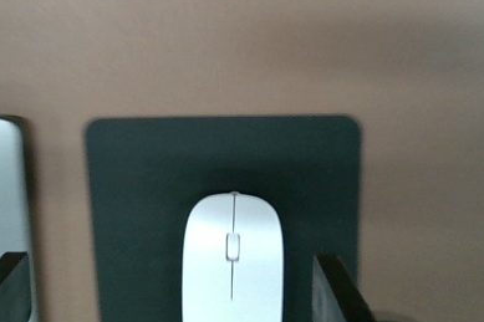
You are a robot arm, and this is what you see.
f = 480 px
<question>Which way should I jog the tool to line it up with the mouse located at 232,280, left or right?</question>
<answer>right</answer>
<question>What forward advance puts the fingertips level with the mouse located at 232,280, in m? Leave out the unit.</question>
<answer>0.112</answer>
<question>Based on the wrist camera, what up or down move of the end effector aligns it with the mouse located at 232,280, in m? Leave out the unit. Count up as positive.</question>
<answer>-0.055</answer>
